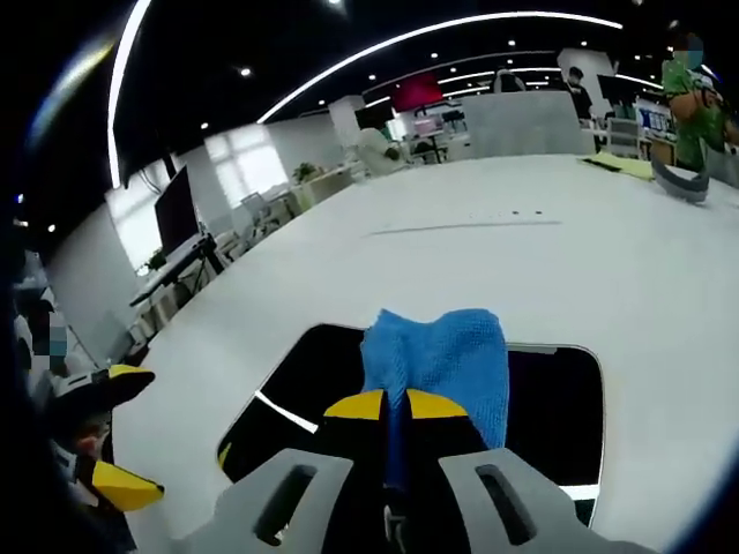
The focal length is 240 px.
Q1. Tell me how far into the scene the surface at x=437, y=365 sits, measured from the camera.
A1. around 11.6 cm

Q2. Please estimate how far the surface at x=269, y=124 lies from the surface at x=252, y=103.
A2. around 80.3 cm

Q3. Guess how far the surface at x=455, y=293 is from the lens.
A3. around 20.1 cm

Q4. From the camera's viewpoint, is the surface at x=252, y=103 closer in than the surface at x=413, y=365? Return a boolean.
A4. false

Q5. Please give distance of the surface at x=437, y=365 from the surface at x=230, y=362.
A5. around 22.7 cm

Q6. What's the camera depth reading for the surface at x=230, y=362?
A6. around 21.9 cm

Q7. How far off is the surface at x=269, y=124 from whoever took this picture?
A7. around 390.1 cm

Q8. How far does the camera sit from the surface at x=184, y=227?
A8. around 53.7 cm

